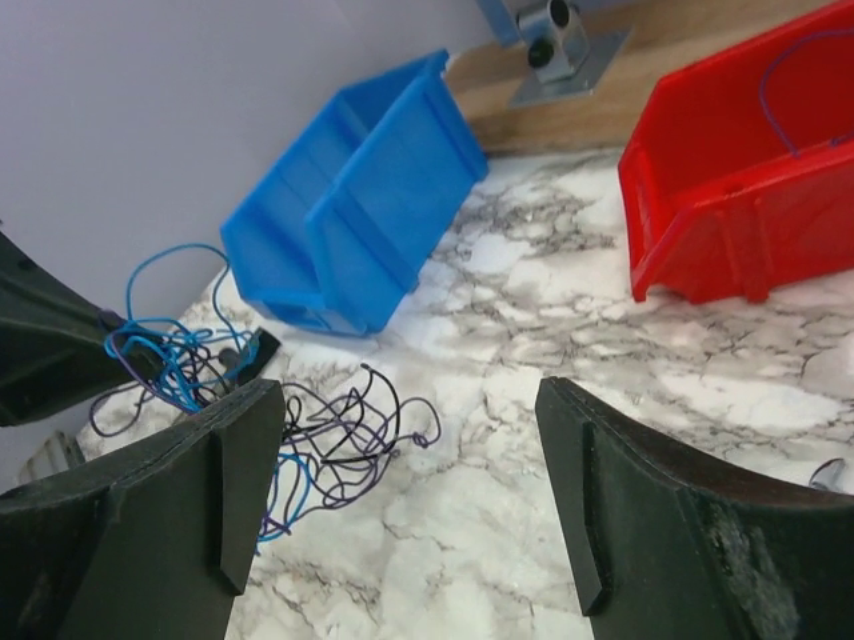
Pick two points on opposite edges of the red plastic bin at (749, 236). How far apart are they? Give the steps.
Actual size ≈ 13.5 cm
Opposite edges: (736, 46), (736, 295)
Apparent size = 295 − 46 = 249 px
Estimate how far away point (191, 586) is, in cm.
9.2
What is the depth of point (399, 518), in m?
0.307
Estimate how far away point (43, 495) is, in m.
0.069
